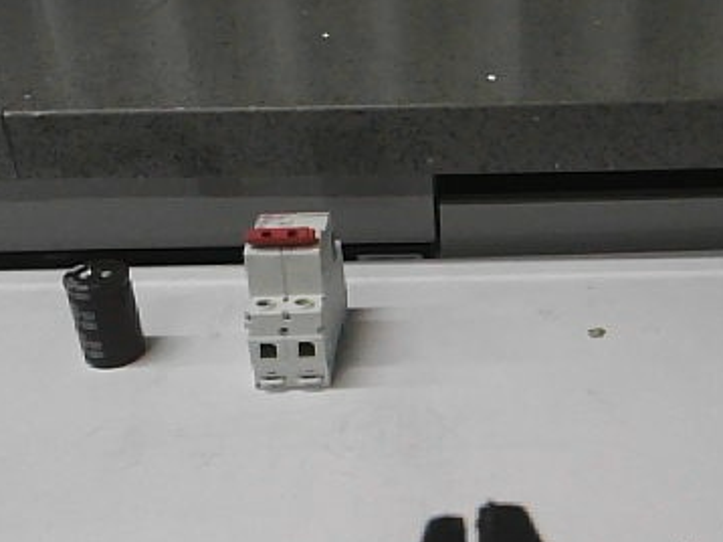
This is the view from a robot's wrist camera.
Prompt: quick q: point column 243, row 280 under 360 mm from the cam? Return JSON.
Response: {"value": false}

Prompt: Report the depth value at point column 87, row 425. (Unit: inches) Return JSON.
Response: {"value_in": 18.2}

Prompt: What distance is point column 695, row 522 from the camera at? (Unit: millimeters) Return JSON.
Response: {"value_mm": 364}

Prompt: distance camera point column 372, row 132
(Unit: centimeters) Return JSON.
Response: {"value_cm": 54.8}

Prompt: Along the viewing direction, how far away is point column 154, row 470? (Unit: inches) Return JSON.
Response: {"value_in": 16.9}

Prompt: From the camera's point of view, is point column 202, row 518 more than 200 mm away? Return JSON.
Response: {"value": true}

